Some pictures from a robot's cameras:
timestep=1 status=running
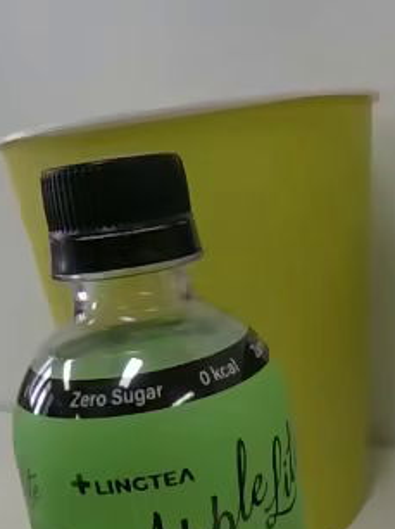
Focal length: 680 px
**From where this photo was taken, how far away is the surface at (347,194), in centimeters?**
33.3

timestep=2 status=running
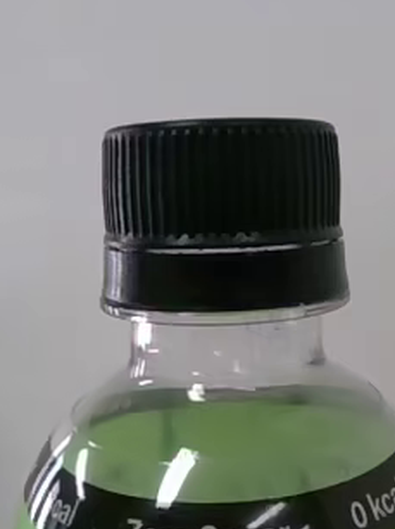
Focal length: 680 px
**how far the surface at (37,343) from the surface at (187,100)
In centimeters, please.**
27.5

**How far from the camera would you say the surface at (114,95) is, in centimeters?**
50.9

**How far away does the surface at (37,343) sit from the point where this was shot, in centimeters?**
62.2

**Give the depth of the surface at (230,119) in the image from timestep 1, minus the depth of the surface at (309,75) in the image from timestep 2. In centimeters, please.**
-11.0

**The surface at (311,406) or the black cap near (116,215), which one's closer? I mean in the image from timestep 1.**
black cap near (116,215)

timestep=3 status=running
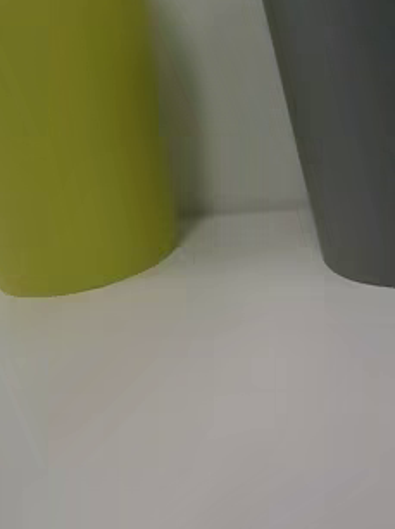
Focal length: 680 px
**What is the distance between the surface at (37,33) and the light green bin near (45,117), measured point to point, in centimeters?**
5.1

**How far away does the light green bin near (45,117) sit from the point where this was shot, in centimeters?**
47.8

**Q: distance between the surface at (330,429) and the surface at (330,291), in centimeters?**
15.4

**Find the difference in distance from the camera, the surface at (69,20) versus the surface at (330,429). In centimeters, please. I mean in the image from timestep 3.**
16.8

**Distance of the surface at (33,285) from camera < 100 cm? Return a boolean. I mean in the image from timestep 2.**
true

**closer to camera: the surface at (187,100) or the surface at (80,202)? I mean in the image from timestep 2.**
surface at (187,100)

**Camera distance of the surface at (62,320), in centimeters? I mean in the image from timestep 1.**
35.4

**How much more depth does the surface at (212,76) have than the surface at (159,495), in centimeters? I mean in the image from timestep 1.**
35.2

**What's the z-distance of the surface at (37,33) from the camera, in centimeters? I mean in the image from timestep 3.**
45.6

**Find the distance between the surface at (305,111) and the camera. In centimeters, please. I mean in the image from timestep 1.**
30.5

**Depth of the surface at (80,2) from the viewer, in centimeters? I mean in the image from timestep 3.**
46.2

